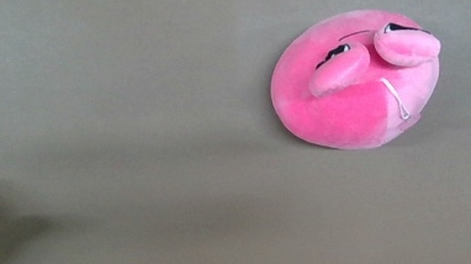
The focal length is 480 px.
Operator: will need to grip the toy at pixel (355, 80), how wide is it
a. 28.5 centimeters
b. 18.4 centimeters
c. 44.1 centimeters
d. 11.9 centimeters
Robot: b.
